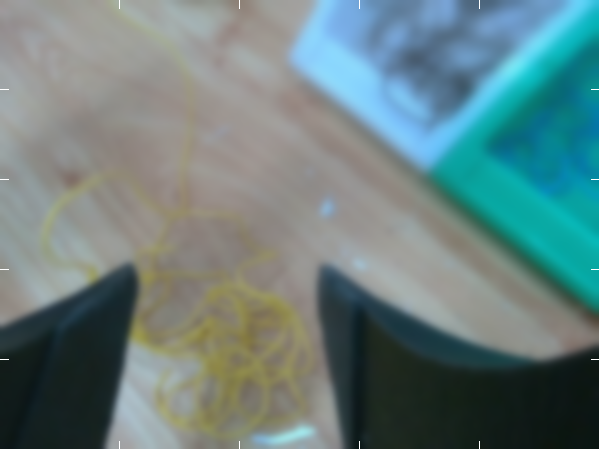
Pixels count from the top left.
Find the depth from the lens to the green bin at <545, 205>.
21.0 cm
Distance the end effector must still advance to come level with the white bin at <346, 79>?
15.2 cm
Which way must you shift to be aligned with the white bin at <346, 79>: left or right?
Right
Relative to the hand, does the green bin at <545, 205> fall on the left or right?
Right
